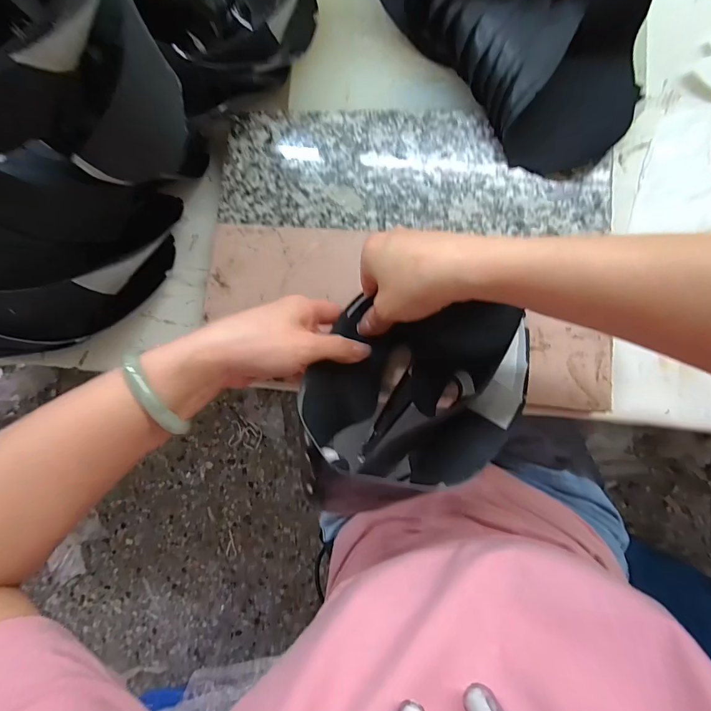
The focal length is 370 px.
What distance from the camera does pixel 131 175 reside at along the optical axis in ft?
1.03

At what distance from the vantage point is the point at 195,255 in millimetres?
404

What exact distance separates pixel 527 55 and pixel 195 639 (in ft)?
4.89

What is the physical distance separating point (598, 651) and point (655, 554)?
3.620 feet

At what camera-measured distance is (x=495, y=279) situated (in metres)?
0.21

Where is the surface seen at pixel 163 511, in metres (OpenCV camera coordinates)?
(-0.580, 0.465, 1.158)

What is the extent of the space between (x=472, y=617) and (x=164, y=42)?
57.8cm

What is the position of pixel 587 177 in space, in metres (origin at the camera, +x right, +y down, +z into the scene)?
(0.213, -0.165, 0.324)

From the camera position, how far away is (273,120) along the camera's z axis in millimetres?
373

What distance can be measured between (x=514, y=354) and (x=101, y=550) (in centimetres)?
137.6

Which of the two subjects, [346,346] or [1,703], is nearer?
[1,703]

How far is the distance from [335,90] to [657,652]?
483mm

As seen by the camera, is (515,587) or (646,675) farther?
(515,587)

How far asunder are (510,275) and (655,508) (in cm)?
112.5

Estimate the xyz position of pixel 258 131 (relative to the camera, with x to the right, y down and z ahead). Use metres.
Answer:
(-0.101, -0.236, 0.374)

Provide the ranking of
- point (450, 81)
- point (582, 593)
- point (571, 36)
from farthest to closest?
point (450, 81)
point (571, 36)
point (582, 593)

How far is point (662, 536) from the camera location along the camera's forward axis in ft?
3.17

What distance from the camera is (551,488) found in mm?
402

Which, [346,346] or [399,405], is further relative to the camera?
[399,405]

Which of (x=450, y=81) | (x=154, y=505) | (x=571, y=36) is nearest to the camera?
(x=571, y=36)

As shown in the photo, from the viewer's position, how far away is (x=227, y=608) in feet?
3.65

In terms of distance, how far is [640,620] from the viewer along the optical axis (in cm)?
19.0

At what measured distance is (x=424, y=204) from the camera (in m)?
0.34
